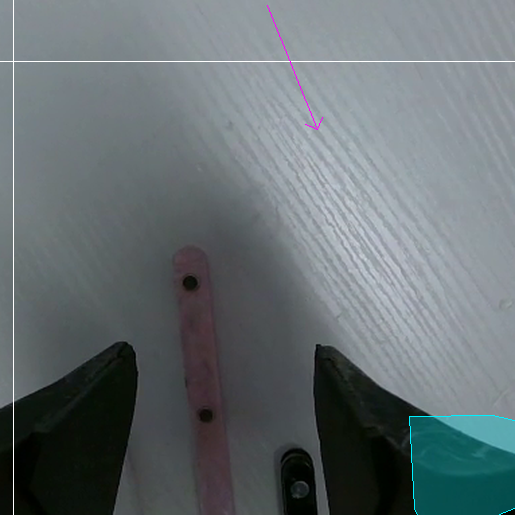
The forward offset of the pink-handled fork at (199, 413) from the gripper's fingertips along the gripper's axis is 0.5 cm.
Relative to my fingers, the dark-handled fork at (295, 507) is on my right.
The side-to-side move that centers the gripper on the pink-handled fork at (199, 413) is 1.0 cm to the left.
